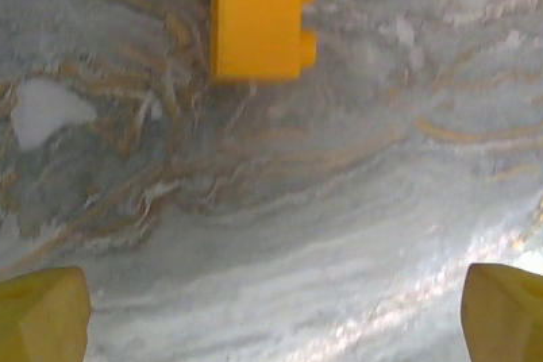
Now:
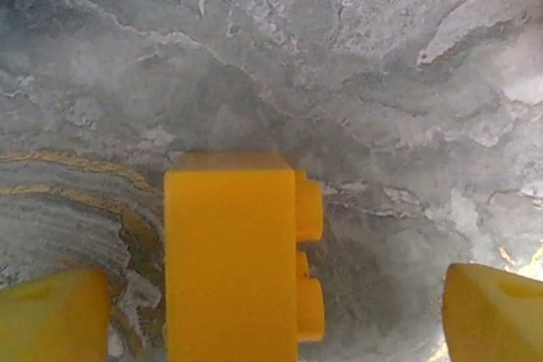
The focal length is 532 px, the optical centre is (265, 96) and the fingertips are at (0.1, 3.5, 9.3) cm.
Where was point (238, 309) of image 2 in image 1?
[265, 26]
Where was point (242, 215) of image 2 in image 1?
out of view
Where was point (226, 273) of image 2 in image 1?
[258, 3]
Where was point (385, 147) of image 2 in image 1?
out of view
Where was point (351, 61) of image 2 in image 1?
out of view
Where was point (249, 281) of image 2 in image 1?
[272, 10]
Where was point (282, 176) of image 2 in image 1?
out of view
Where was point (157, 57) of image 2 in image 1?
out of view
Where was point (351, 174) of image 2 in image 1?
out of view
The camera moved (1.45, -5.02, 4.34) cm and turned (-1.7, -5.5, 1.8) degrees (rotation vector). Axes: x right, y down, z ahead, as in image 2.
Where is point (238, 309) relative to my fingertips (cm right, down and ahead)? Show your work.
Same point in image 1: (265, 26)
Lens distortion: small
With the camera's turn undone = (265, 26) rotated by (1.7, 5.5, -1.8) degrees = (314, 9)
Disparity in y = 9 - 309 = -300 px
Pixels from centre = 9 - 96 = -87 px
Depth = (focal length * move down - pixels from centre * move ahead) / disparity = (532 * (-5.02) - (-87) * 4.34) / (-300) = (-2670.64 - (-377.58)) / (-300) = -2293.06 / (-300) = 7.6 cm
Right of the camera = (x - centre x) * depth / focal length = (238 - 265) * 7.6 / 532 = -0.4 cm
Down from the camera = (y - centre y) * depth / focal length = (309 - 96) * 7.6 / 532 = 3.0 cm
From the fingertips = (right, down, depth) - fingertips = (-0.4, 3.0, 7.6) - (0.1, 3.5, 9.3) = (-0.5, -0.5, -1.7) cm
If I closed now, would that point be between the fingertips? maybe
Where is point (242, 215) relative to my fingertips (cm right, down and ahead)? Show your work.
Same point in image 1: out of view, so can't triangulate
Estimated depth ~ 7.8 cm
Right of the camera = (x - centre x) * depth / focal length = (242 - 265) * 7.8 / 532 = -0.3 cm
Down from the camera = (y - centre y) * depth / focal length = (215 - 96) * 7.8 / 532 = 1.7 cm
From the fingertips = (right, down, depth) - fingertips = (-0.3, 1.7, 7.8) - (0.1, 3.5, 9.3) = (-0.4, -1.8, -1.5) cm
If I closed now, would that point be between the fingertips? no
